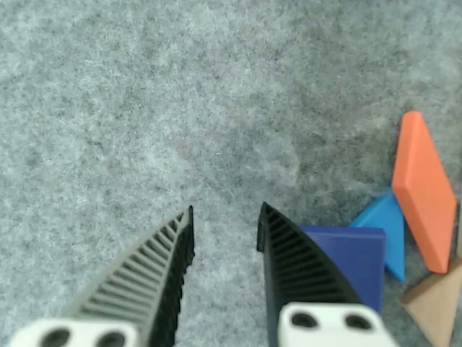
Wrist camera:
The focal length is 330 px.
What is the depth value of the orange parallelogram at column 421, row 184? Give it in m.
0.130 metres.
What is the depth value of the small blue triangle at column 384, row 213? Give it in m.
0.141 metres.
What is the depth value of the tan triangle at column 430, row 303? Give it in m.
0.148 metres.
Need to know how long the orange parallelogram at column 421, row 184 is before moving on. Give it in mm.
57 millimetres.
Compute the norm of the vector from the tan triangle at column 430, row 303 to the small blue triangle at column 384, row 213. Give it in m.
0.049 metres.
